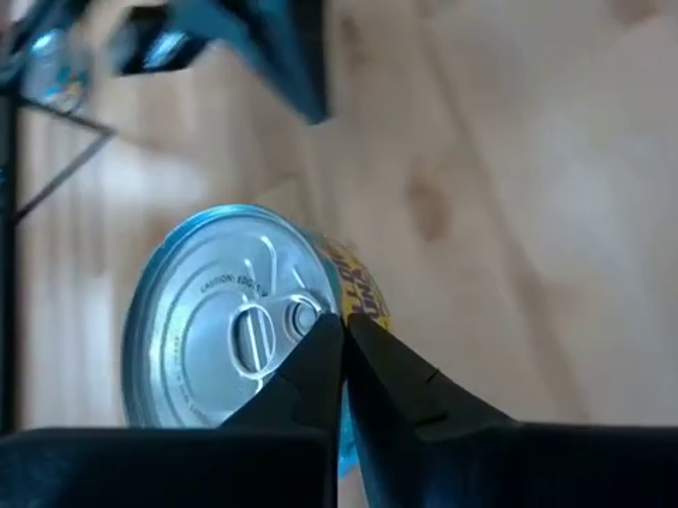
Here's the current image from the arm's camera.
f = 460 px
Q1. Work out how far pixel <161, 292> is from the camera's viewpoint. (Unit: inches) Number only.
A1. 5.8

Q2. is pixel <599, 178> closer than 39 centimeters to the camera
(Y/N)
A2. Y

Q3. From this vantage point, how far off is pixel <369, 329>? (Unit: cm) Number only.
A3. 9.6

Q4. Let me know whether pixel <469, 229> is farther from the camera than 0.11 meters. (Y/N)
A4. Y

